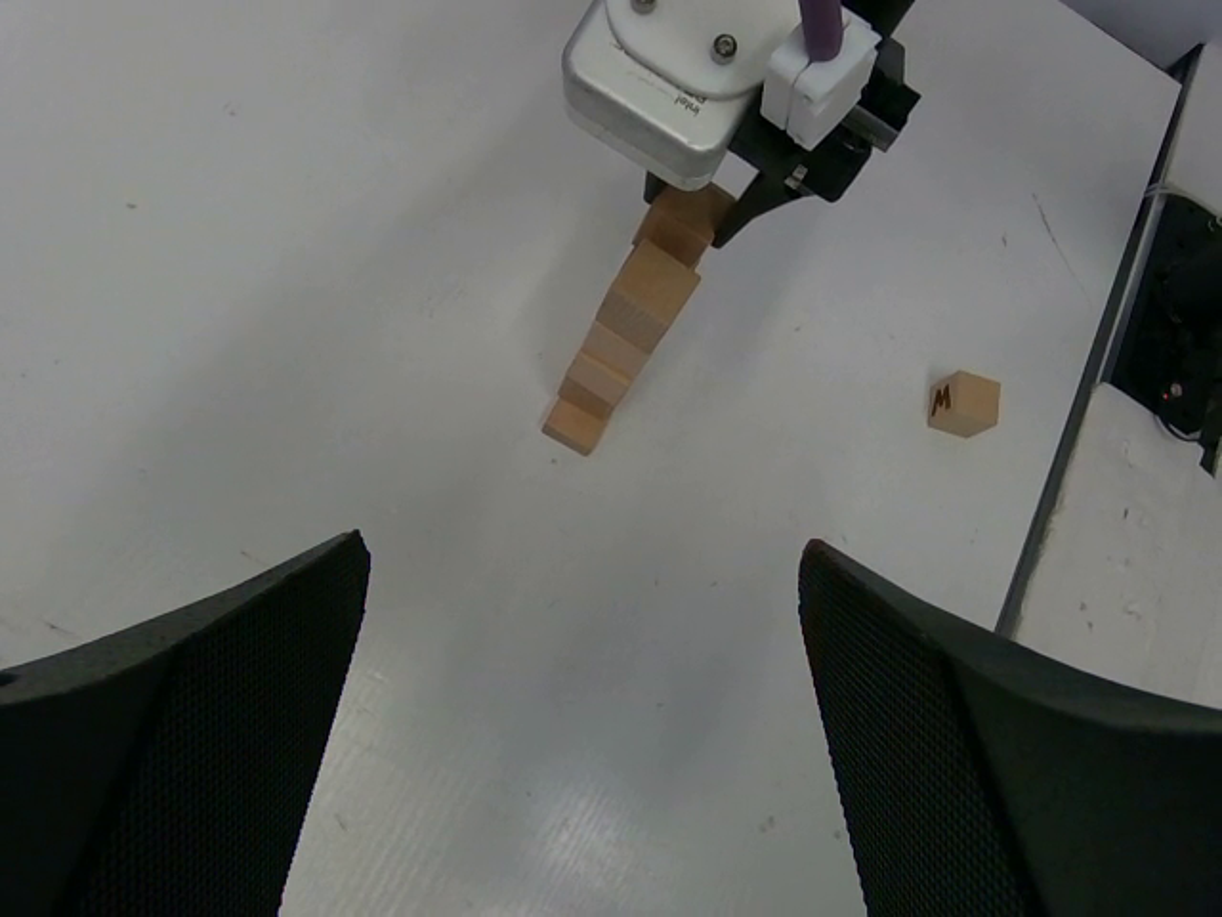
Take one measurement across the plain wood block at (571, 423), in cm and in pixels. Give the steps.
True span ≈ 2.9 cm
Endpoints: (551, 413), (598, 437)
Span in the image = sqrt((598 - 551)^2 + (437 - 413)^2) = 53 px
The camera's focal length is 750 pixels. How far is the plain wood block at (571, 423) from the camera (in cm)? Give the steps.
Depth = focal length * true span / span in the image = 750 * 2.9 / 53 = 41.0 cm
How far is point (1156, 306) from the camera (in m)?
0.55
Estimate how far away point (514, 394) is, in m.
0.42
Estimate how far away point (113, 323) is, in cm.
38.6
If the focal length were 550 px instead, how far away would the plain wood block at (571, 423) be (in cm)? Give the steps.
Depth = focal length * true span / span in the image = 550 * 2.9 / 53 = 30.1 cm
